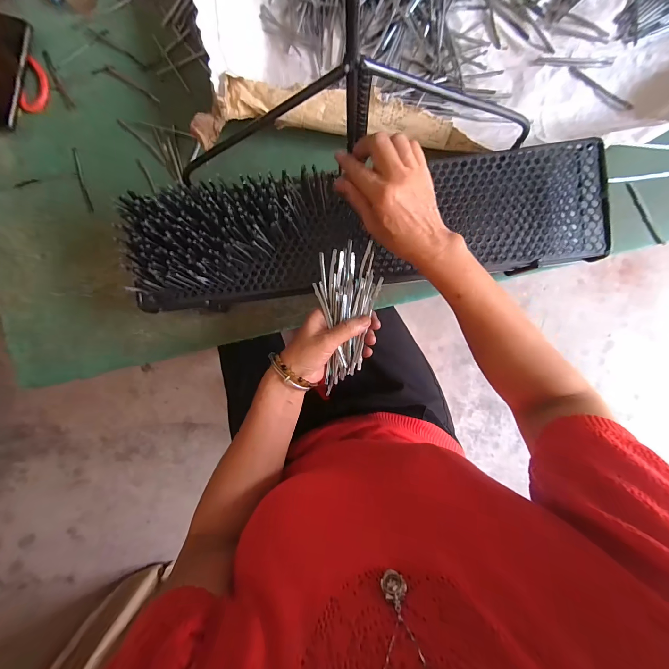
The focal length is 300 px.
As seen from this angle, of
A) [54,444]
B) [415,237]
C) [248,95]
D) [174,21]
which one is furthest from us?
[54,444]

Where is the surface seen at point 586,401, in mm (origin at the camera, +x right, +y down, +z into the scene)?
(242, 64, 291)

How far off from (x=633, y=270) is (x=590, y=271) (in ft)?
0.546

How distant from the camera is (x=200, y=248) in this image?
1.157 feet

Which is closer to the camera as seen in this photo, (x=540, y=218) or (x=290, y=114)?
(x=540, y=218)

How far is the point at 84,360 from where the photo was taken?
48.3 centimetres

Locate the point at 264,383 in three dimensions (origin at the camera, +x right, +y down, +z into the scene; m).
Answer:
(-0.080, 0.056, 0.348)

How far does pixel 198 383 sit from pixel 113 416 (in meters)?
0.322

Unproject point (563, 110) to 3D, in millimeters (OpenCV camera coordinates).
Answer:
(337, -330, 446)

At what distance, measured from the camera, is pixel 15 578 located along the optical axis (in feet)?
4.160

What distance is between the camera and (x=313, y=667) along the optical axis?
17.5 cm

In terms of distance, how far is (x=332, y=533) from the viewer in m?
0.249

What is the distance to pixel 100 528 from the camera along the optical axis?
1207 millimetres

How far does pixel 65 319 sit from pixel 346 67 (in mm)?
555

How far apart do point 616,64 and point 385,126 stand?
34.8 centimetres

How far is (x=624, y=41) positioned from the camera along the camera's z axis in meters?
0.436

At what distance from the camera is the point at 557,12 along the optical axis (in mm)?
444

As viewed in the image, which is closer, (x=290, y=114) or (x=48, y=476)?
(x=290, y=114)

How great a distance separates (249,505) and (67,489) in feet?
4.529

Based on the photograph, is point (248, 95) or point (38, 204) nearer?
point (248, 95)

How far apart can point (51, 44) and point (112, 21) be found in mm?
100

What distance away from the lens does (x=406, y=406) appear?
1.536 feet

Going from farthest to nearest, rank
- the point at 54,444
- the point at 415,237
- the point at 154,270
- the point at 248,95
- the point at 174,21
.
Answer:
the point at 54,444 > the point at 174,21 > the point at 248,95 > the point at 154,270 > the point at 415,237
